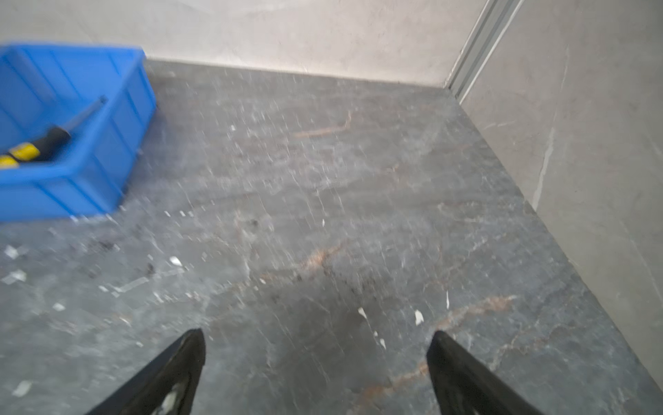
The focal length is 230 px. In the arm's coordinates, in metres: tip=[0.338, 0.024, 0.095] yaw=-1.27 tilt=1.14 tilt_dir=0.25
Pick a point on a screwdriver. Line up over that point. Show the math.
Screwdriver: pixel (47, 150)
Where the gripper would land: (303, 367)
Gap right in the image ≈ -0.263 m
Gap up in the image ≈ 0.167 m
Image right, in the arm's axes = (cos(yaw), sin(yaw)) = (cos(-1.27), sin(-1.27)) = (0.296, -0.955)
Image up, in the arm's axes = (-sin(yaw), cos(yaw)) = (0.955, 0.296)
Move = gap right * image right + gap up * image up = -0.263 * (0.296, -0.955) + 0.167 * (0.955, 0.296) = (0.082, 0.301) m
Target = tip + move = (0.338, 0.024) + (0.082, 0.301) = (0.420, 0.325) m
Distance to move = sqrt(0.082^2 + 0.301^2) = 0.312 m
Lined up to begin with (within 0.02 m)? 0.312 >= 0.02, so no
